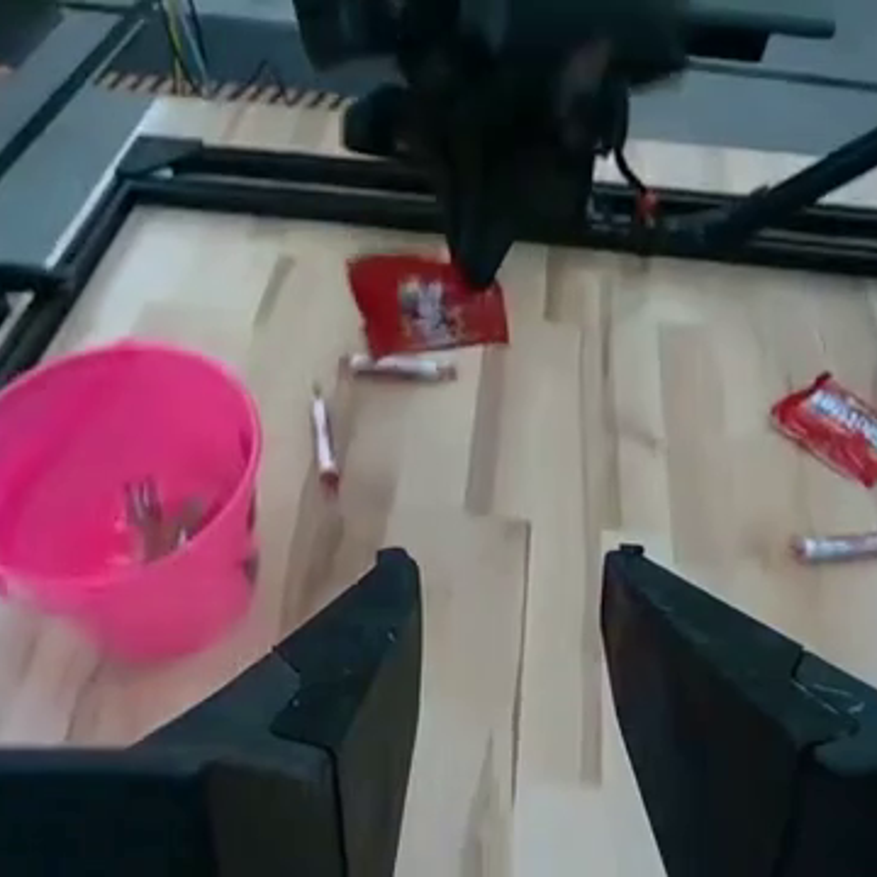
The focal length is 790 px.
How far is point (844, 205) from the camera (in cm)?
68.7
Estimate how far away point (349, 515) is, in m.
0.492
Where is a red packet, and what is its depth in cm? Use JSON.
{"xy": [822, 415], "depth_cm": 54.3}
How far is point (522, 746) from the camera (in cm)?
40.7
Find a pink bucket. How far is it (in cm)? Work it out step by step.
Position in the image: (135, 412)
Opposite edges: (95, 637), (107, 350)
Span in pixels = √((107 - 95)² + (637 - 350)²) = 287 px
True span ≈ 14.8 cm
Depth = focal length × true span / span in pixels = 790 × 14.8 / 287 = 40.7 cm
